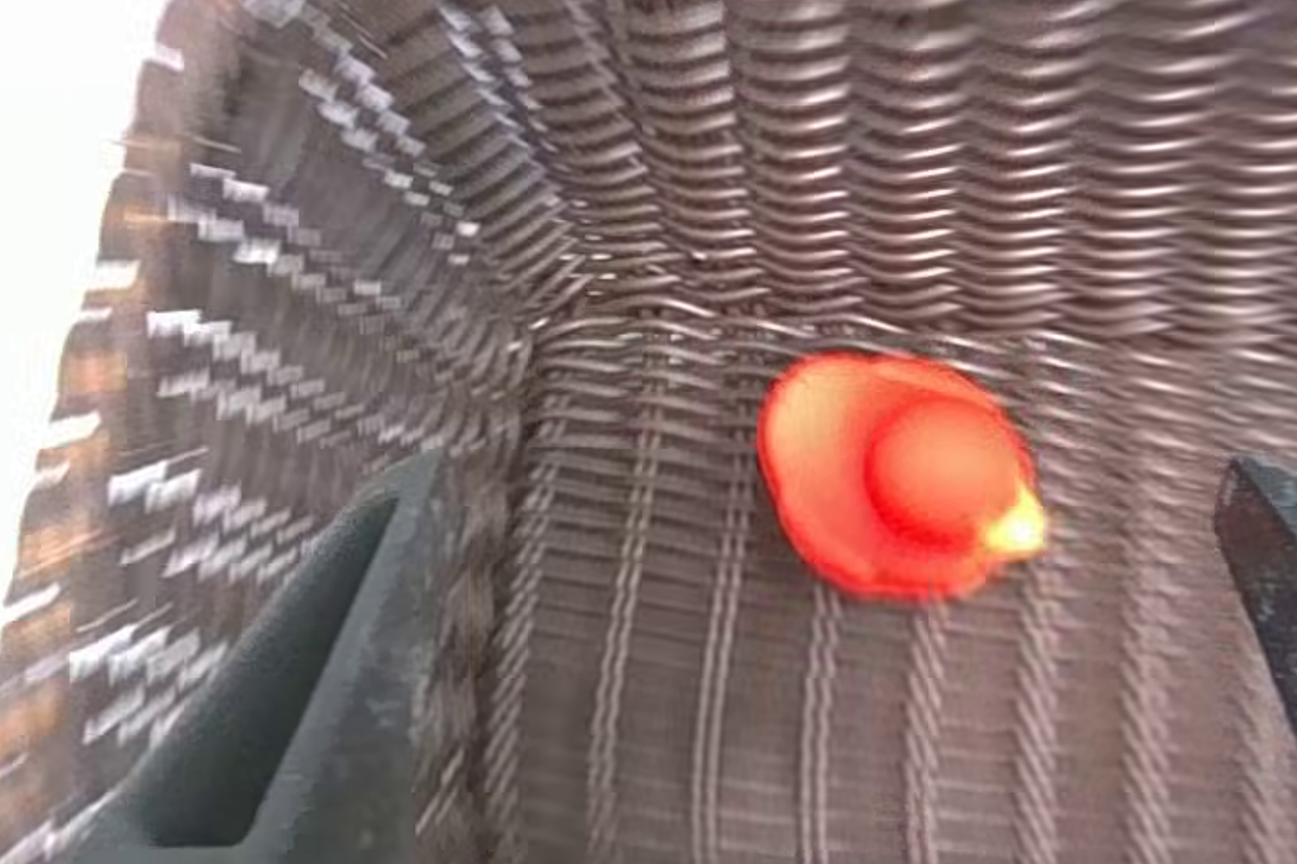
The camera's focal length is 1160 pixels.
Which way should the red duck toy slide to get closer to the centre of the photo, left or right? left
Would the red duck toy have to move leftward in the picture to reach its centre? yes
